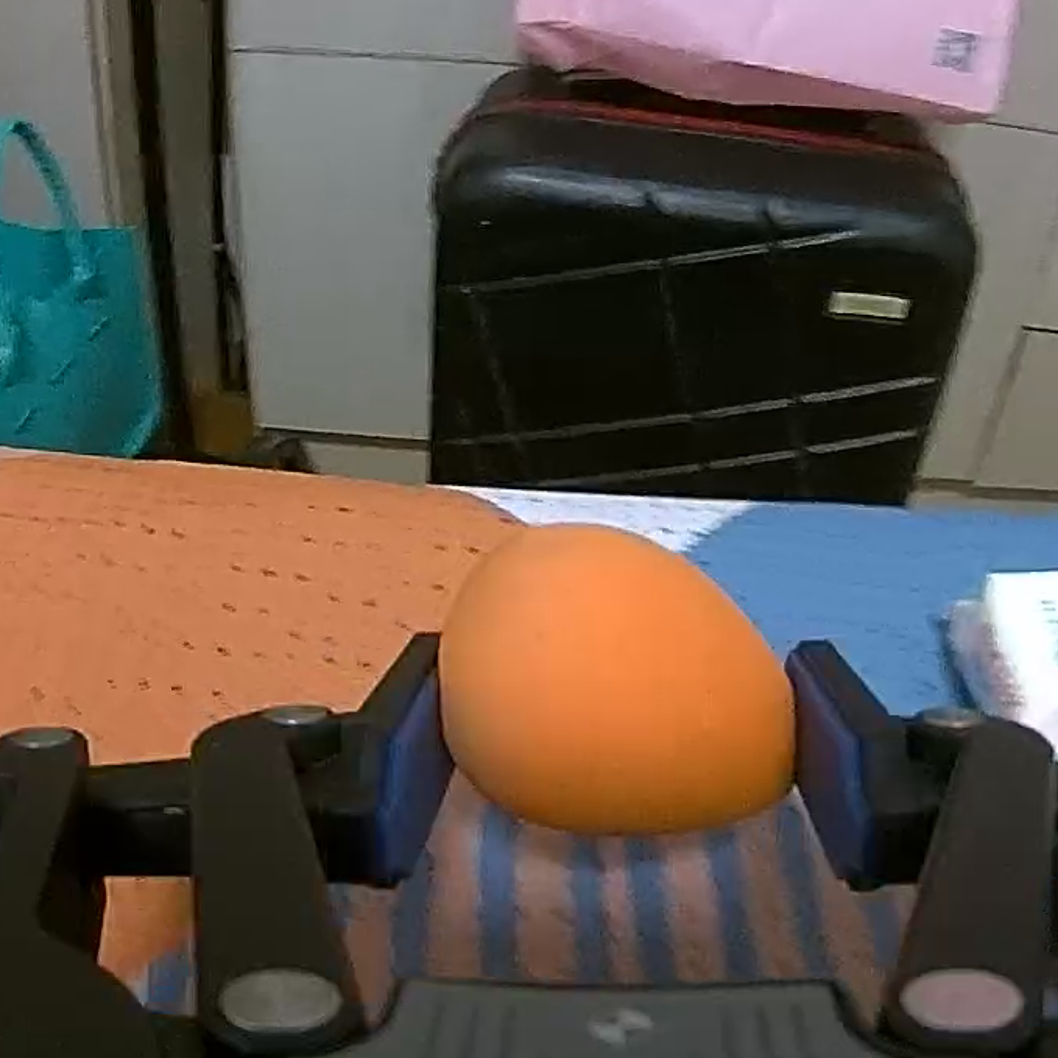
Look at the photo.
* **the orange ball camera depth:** 12.9 cm
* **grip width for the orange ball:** 4.2 cm
